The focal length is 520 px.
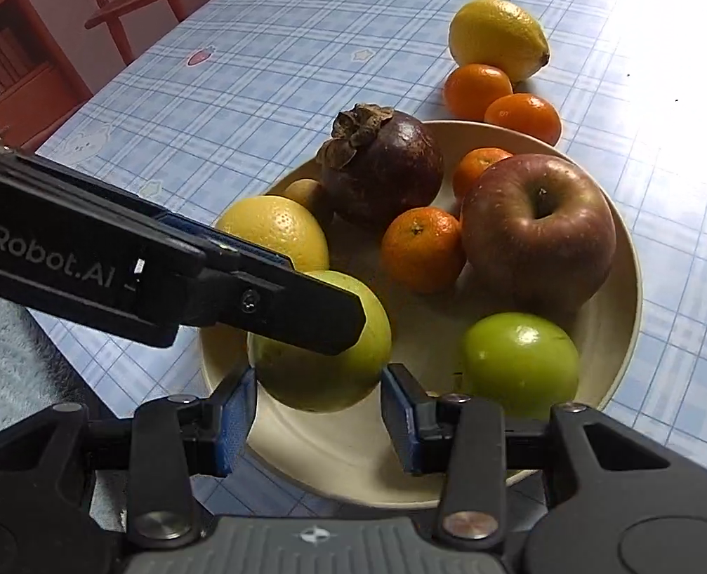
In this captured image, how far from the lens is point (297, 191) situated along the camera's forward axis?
24.9 centimetres

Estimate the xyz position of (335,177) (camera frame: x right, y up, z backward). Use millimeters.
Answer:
(-8, 49, -230)

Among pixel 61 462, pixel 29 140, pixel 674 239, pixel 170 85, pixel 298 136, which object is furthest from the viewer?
pixel 29 140

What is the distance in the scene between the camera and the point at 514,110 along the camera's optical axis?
25.1 cm

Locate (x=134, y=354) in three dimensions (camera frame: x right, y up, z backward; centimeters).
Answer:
(-11.7, -3.8, -26.5)

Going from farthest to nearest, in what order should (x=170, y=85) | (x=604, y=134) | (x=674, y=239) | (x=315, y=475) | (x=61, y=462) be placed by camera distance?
(x=170, y=85) → (x=604, y=134) → (x=674, y=239) → (x=315, y=475) → (x=61, y=462)

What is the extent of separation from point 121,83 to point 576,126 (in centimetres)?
42.4

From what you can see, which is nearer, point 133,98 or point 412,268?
point 412,268

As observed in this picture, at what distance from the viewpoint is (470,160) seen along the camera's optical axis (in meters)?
0.238

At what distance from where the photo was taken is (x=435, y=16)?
14.95 inches

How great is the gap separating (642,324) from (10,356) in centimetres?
36.7

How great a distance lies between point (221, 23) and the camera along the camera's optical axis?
1.563 feet

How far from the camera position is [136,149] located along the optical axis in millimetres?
381

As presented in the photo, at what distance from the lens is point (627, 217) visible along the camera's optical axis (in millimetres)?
233

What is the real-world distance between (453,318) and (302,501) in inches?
3.88

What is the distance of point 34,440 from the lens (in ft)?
0.243

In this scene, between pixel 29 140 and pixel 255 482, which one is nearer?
pixel 255 482

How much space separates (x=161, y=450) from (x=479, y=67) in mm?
270

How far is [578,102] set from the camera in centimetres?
28.6

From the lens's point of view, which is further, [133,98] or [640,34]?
[133,98]

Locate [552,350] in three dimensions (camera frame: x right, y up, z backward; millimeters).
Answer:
(68, -22, -168)

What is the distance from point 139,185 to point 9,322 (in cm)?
14.0

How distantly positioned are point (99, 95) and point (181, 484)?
511mm
